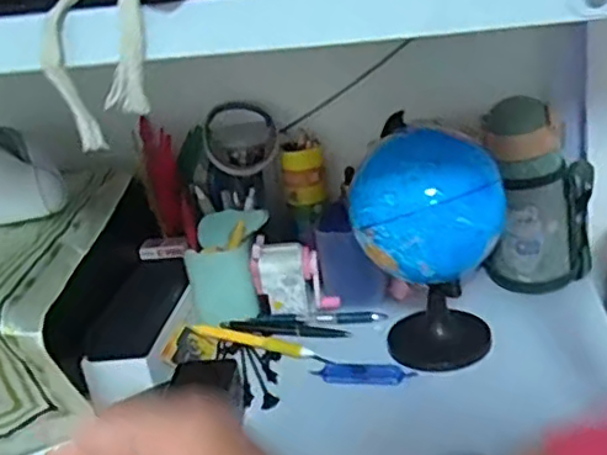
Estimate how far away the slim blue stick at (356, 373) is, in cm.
65.3
